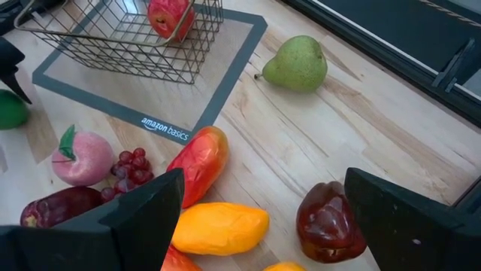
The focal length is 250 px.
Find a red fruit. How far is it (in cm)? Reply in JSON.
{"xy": [173, 11], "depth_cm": 39.5}
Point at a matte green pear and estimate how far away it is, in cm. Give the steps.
Position in the image: (294, 71)
Edge pixels: (278, 52), (318, 87)
Apparent span = sqrt((318 - 278)^2 + (87 - 52)^2) = 53 px
True span: about 7.7 cm
Distance = focal length * true span / apparent span = 250 * 7.7 / 53 = 36.3 cm
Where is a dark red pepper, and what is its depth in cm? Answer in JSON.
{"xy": [333, 242], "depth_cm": 23.5}
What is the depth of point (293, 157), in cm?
34.6
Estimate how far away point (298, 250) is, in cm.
29.5
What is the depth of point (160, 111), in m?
0.414
